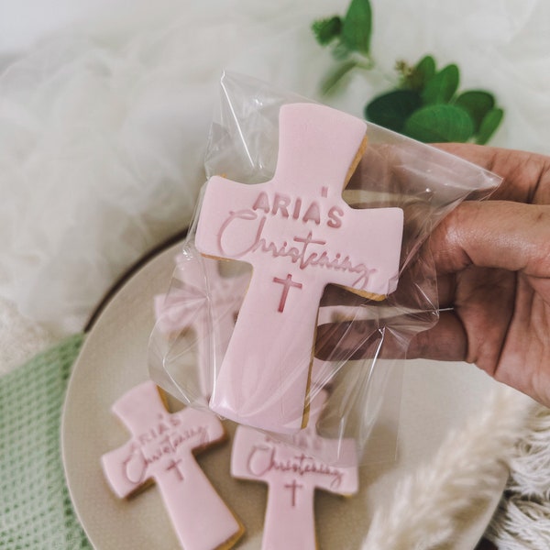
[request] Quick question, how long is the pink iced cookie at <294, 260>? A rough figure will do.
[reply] 10 centimetres.
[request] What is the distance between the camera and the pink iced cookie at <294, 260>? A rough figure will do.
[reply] 27 centimetres.
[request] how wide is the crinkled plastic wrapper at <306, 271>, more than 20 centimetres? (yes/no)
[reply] No.
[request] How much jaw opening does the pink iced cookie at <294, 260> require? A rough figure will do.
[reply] 6 centimetres.
